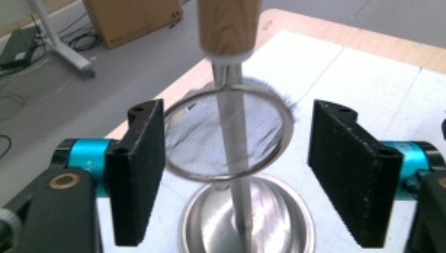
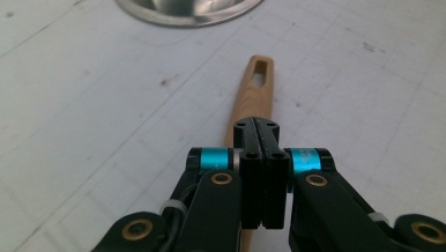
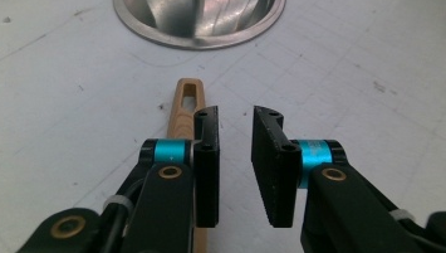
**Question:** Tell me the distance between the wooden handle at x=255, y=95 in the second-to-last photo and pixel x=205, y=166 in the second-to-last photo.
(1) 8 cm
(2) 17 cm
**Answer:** 1

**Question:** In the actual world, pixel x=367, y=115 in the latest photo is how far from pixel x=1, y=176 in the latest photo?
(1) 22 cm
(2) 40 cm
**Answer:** 1

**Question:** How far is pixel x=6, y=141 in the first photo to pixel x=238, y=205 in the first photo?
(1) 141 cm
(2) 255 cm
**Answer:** 1

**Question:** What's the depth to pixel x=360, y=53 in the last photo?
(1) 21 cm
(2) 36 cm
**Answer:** 1

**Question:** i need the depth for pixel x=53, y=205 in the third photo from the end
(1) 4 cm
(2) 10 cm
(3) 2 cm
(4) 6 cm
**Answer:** 4

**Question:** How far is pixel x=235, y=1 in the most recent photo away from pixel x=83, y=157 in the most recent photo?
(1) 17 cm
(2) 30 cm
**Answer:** 1

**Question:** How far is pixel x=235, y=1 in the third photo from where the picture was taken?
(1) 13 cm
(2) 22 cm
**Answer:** 2

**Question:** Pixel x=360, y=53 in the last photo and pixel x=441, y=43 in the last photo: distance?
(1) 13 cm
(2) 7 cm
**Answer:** 2

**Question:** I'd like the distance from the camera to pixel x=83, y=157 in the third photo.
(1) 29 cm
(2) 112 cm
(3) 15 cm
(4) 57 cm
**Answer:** 3

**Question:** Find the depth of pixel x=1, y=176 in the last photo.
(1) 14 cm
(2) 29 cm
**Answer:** 1

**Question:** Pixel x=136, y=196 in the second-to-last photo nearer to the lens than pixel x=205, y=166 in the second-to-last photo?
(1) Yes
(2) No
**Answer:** 2

